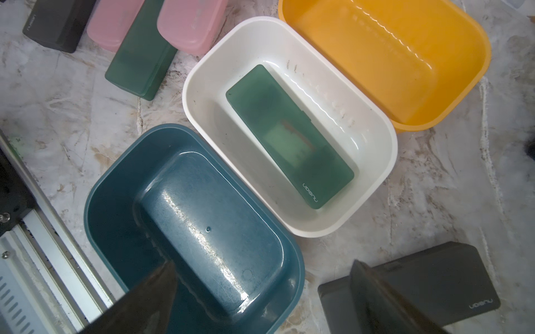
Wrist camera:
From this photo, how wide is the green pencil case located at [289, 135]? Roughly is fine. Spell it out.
Seventy-one millimetres.
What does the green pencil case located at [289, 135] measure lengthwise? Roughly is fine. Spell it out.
One hundred ninety-four millimetres.
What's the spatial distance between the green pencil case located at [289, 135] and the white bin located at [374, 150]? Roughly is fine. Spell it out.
One hundred six millimetres.
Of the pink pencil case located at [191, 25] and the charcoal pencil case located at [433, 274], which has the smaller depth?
The charcoal pencil case.
